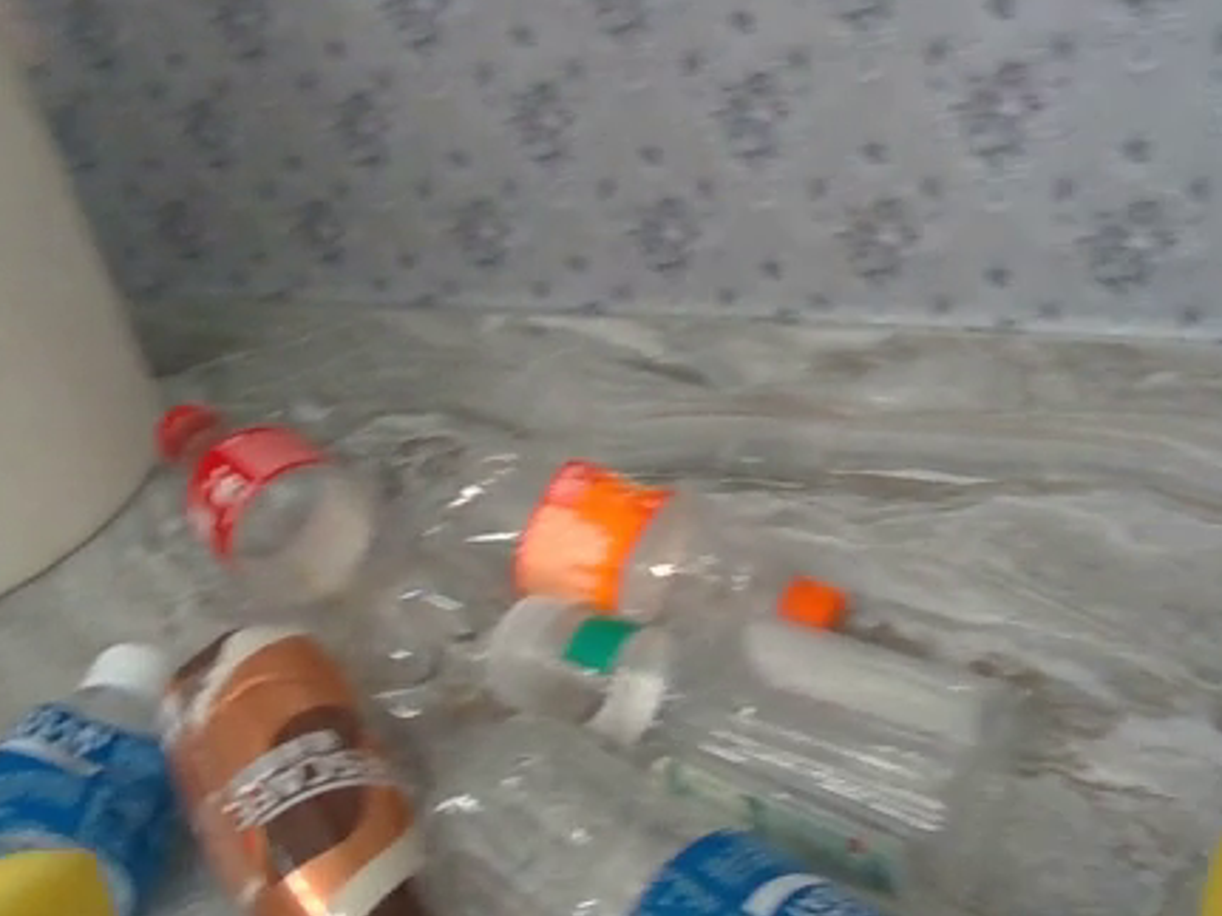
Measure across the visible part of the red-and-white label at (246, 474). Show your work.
Real span ≈ 5.3 cm
Edge pixels: (195, 524), (291, 432)
Span in pixels = √((291 − 195)² + (524 − 432)²) = 133 px
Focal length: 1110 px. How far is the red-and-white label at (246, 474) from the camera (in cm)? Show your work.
Depth = focal length × real span ÷ span in pixels = 1110 × 5.3 ÷ 133 = 44.2 cm
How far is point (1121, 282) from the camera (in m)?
0.52
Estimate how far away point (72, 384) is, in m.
0.51
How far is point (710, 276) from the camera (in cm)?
60.5
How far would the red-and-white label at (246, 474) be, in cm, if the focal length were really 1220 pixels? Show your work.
Depth = focal length × real span ÷ span in pixels = 1220 × 5.3 ÷ 133 = 48.6 cm
